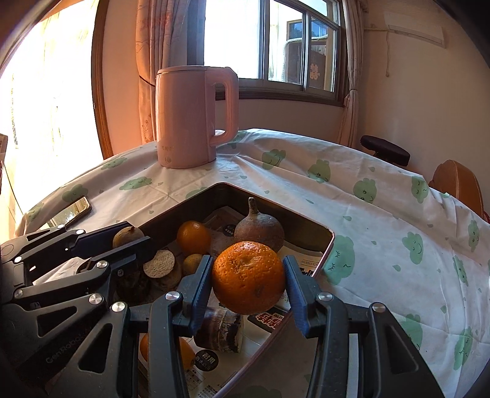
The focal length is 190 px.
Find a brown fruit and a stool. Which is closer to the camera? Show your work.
Brown fruit: pixel (257, 227), depth: about 16.8 cm
Stool: pixel (385, 149), depth: about 141.1 cm
Comparison: 16.8 < 141.1
Closer to the camera: brown fruit
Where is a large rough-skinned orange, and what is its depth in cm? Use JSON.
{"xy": [249, 278], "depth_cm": 9.4}
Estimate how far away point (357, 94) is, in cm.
159.0
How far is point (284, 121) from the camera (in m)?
1.42
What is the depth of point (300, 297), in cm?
7.8
